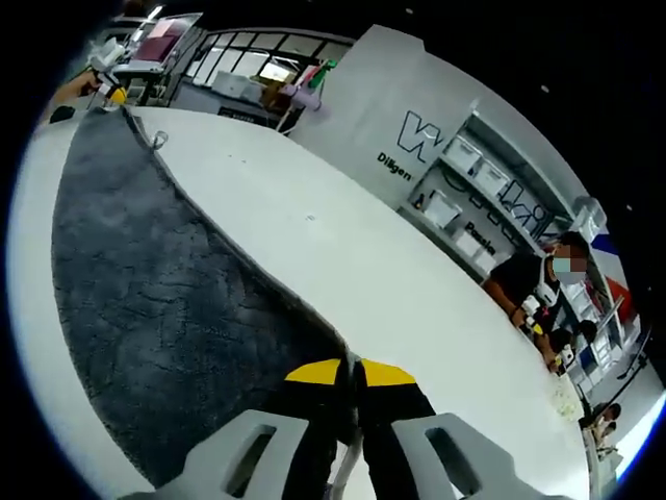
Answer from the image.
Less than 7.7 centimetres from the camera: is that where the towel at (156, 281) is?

No

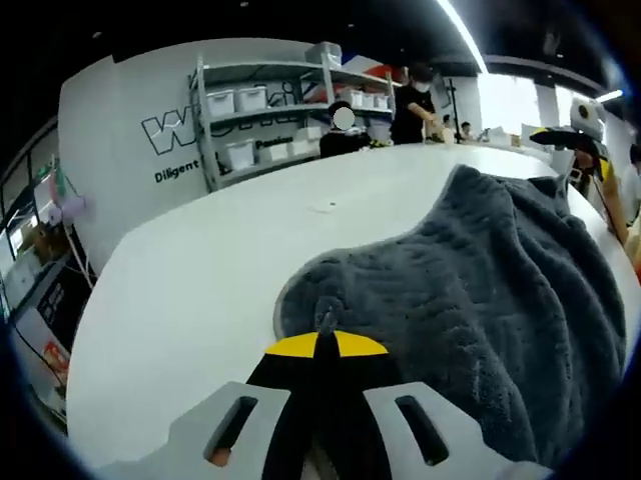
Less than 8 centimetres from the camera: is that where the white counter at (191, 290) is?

No

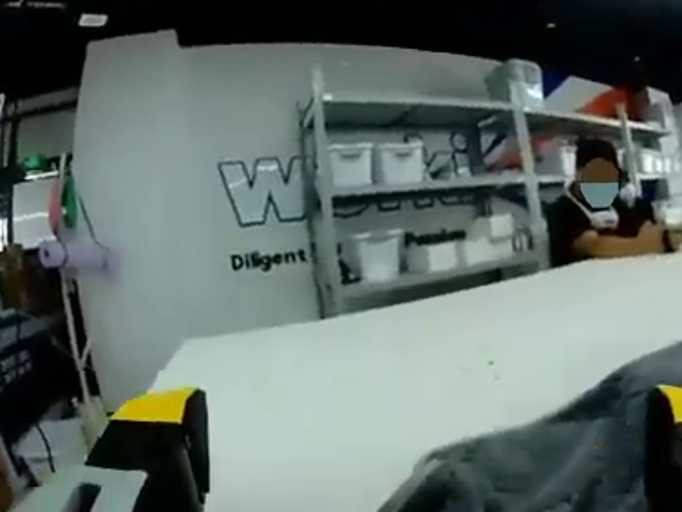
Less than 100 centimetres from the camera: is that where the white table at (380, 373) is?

Yes

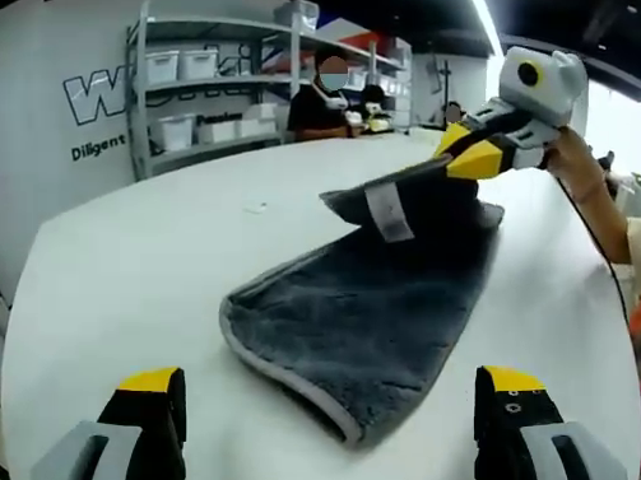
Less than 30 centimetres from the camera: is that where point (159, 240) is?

No

